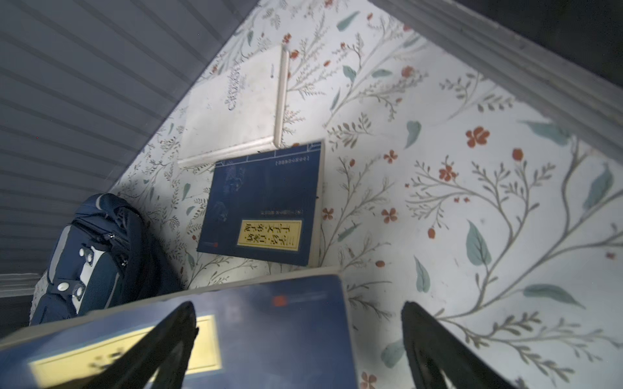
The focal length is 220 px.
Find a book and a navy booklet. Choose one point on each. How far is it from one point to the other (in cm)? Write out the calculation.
Book: pixel (237, 107), depth ≈ 34.0 cm
Navy booklet: pixel (264, 201), depth ≈ 27.5 cm
Difference across the image ≈ 14.4 cm
Depth difference = 34.0 - 27.5 = 6.5 cm
Straight-line distance = √(difference across the image² + depth difference²) = √(14.4² + 6.5²) = 15.8 cm
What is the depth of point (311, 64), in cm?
30.2
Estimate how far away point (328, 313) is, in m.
0.124
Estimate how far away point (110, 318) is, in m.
0.119
